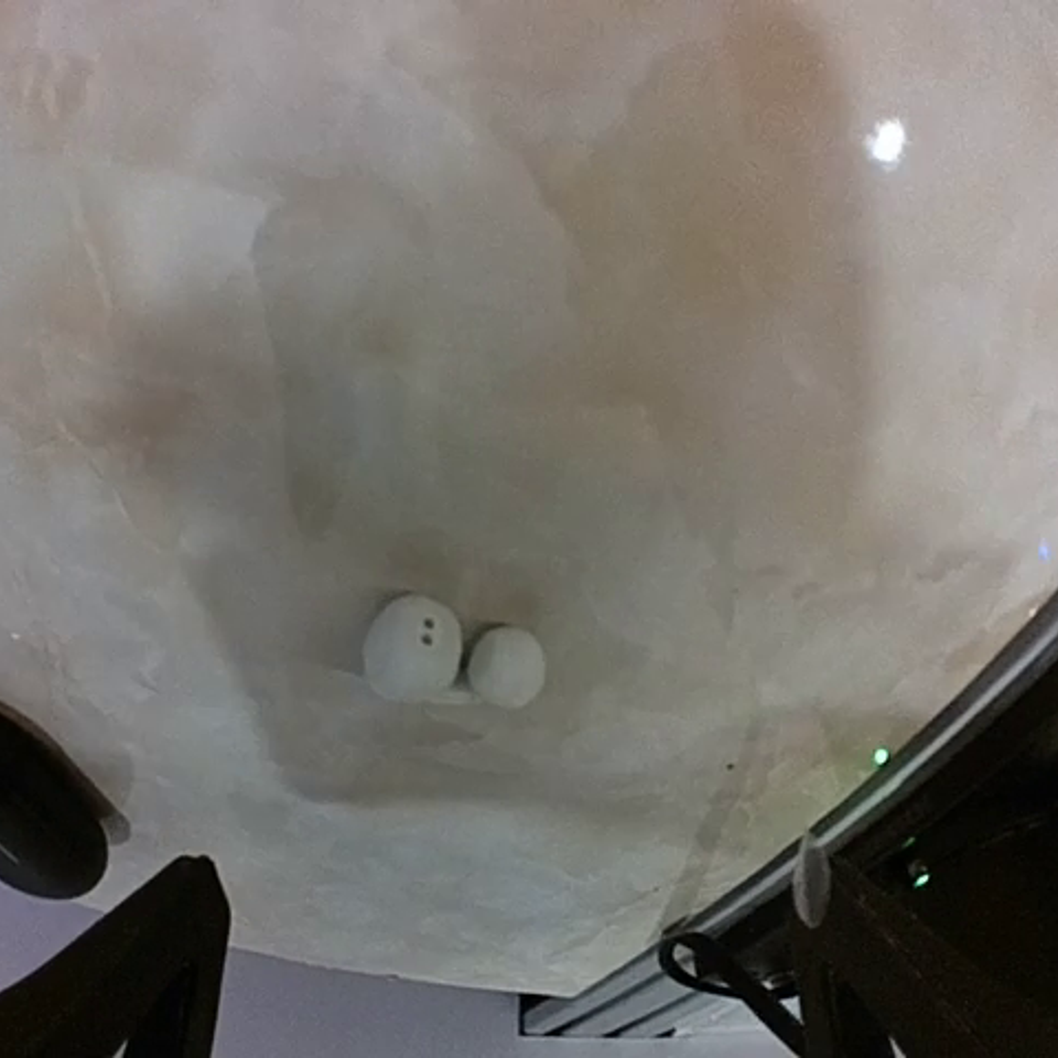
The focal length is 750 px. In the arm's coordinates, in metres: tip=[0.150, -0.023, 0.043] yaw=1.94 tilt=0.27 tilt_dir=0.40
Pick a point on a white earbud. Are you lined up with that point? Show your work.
White earbud: pixel (413, 644)
Where the gripper would land: (504, 717)
Gap right in the picture ≈ -0.013 m
Gap up in the picture ≈ 0.016 m
Picture right, in the arm's axes = (cos(yaw), sin(yaw)) = (cos(1.94), sin(1.94)) = (-0.361, 0.933)
Picture up, in the arm's axes = (-sin(yaw), cos(yaw)) = (-0.933, -0.361)
Move = gap right × picture right + gap up × picture up = -0.013 × (-0.361, 0.933) + 0.016 × (-0.933, -0.361) = (-0.010, -0.018) m
Target = tip + move = (0.150, -0.023) + (-0.010, -0.018) = (0.140, -0.041) m
Length of the move = √((-0.010)² + (-0.018)²) = 0.021 m
Lined up (within 0.02 m)? 0.021 ≥ 0.02, so no
